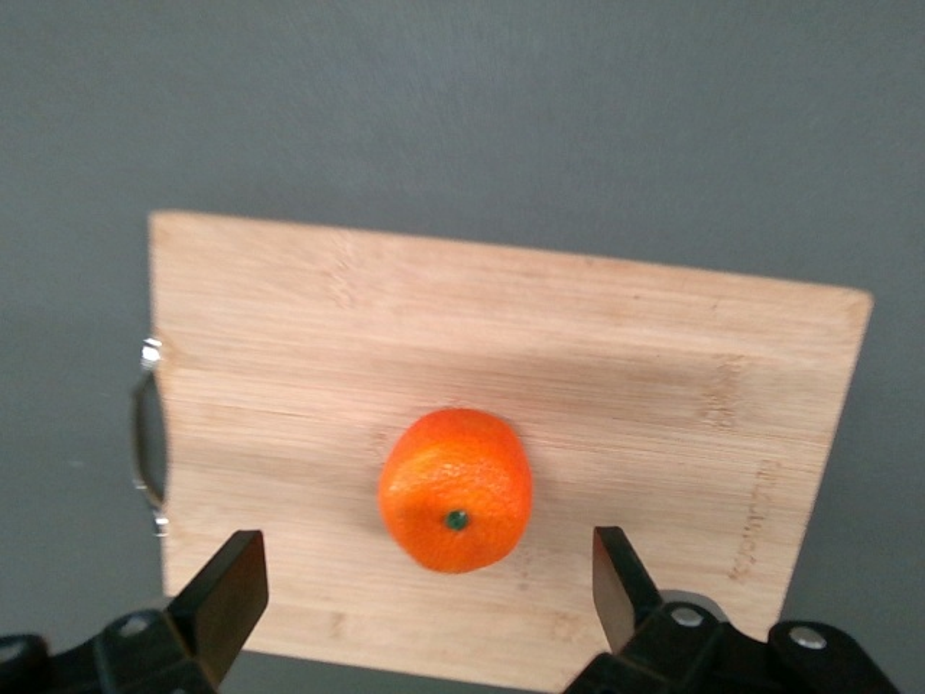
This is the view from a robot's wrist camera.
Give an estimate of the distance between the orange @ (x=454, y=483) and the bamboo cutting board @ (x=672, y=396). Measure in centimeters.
~11.6 centimeters.

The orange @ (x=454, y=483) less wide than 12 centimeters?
Yes.

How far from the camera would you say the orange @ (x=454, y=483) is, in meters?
~0.221 meters.

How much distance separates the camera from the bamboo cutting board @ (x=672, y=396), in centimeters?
~26.5 centimeters.

